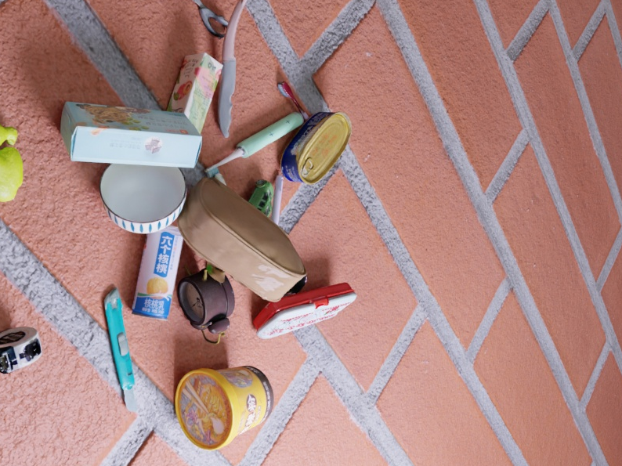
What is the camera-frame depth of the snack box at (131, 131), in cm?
94.7
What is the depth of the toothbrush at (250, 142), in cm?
115.9
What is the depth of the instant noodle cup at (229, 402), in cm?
109.6
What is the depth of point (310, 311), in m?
1.20
